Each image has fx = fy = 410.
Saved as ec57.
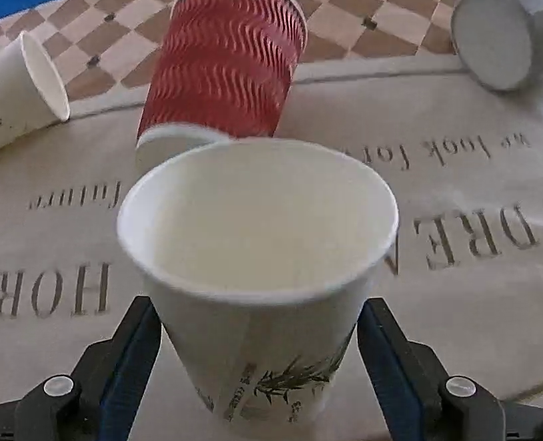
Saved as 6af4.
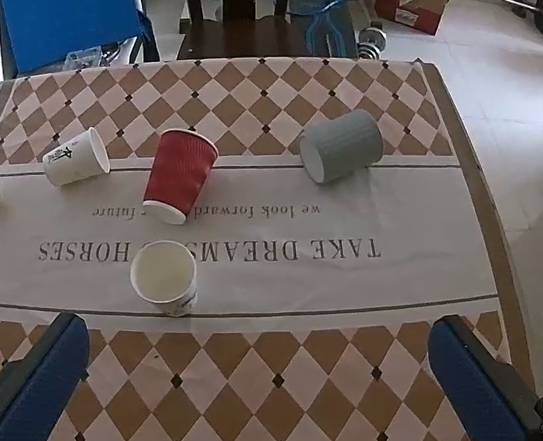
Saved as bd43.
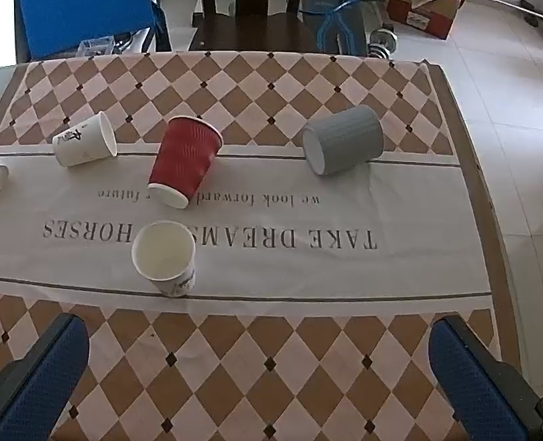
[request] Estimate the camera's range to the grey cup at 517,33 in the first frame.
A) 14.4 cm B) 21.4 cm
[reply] B) 21.4 cm
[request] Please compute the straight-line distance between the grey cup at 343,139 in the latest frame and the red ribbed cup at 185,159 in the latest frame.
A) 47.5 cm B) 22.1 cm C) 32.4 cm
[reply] B) 22.1 cm
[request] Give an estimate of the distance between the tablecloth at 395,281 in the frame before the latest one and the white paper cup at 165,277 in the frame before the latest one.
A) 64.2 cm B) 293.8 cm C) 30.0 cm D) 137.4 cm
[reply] C) 30.0 cm
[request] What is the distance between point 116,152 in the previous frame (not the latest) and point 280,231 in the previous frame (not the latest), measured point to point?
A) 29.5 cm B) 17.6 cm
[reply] A) 29.5 cm
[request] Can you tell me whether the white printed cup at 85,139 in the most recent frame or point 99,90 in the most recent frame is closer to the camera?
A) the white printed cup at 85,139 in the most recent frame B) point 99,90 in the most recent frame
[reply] A) the white printed cup at 85,139 in the most recent frame
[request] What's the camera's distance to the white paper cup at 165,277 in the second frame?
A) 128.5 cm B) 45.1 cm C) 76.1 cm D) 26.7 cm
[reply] B) 45.1 cm
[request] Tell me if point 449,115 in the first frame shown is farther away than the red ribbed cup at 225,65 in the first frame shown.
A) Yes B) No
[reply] A) Yes
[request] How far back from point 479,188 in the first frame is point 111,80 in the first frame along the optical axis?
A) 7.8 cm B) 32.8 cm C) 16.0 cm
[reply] A) 7.8 cm
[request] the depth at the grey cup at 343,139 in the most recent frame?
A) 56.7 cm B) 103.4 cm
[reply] A) 56.7 cm
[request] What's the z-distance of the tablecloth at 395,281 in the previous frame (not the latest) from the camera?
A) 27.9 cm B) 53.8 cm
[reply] B) 53.8 cm
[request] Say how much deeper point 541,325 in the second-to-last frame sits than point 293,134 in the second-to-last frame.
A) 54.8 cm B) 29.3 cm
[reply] A) 54.8 cm
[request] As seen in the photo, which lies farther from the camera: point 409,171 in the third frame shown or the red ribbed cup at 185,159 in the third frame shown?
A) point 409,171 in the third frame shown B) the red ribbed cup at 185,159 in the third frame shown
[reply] A) point 409,171 in the third frame shown
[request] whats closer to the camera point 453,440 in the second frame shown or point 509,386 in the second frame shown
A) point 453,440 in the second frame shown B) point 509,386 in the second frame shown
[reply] B) point 509,386 in the second frame shown
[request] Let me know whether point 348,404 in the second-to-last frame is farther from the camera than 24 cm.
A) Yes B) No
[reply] A) Yes
